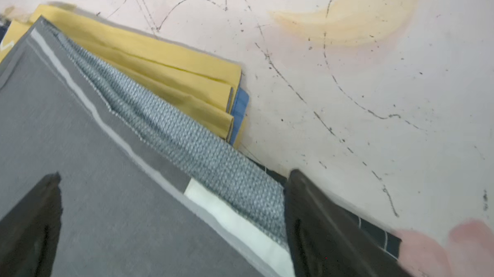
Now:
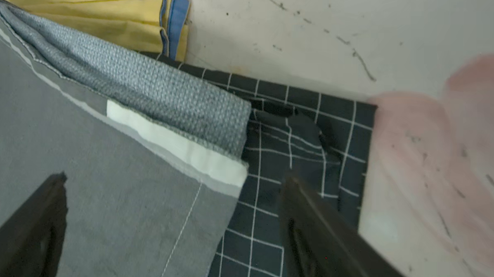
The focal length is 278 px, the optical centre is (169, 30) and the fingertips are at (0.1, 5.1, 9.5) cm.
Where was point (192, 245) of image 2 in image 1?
out of view
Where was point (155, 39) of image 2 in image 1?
[222, 124]
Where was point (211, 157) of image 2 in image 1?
[288, 261]
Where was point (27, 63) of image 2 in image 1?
[86, 107]
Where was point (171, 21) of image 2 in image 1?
[233, 110]
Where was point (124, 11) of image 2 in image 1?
[186, 84]
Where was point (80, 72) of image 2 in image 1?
[156, 138]
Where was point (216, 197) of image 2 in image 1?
out of view
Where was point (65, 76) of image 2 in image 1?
[144, 139]
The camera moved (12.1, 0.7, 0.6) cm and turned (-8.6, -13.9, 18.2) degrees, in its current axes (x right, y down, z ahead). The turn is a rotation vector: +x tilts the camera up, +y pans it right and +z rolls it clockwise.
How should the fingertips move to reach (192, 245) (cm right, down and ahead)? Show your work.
In image 1: out of view, so can't triangulate
Depth ≈ 17.3 cm
Right of the camera ≈ 1.5 cm
Down from the camera ≈ 12.6 cm
Offset = (right, down, depth) − fingertips = (1.5, 12.6, 17.3) − (0.1, 5.1, 9.5) = (1.4, 7.5, 7.8) cm
Between the fingers? no
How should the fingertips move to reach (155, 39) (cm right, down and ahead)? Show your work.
In image 1: (222, 124)
Lens distortion: small
With the camera's turn undone = (222, 124) rotated by (8.6, 13.9, -18.2) degrees = (315, 53)
Disparity in x = 315 − 155 = 160 px
Pixels from centre = 315 − 169 = 146 px
Depth = (focal length × move right − pixels from centre × move ahead) / disparity = (278 × 12.1 − 146 × 0.6) / 160 = (3363.8 − 87.6) / 160 = 3276.2 / 160 = 20.5 cm
Right of the camera = (x − centre x) × depth / focal length = (155 − 169) × 20.5 / 278 = -1.0 cm
Down from the camera = (y − centre y) × depth / focal length = (39 − 30) × 20.5 / 278 = 0.7 cm
Offset = (right, down, depth) − fingertips = (-1.0, 0.7, 20.5) − (0.1, 5.1, 9.5) = (-1.1, -4.4, 11.0) cm
Between the fingers? no
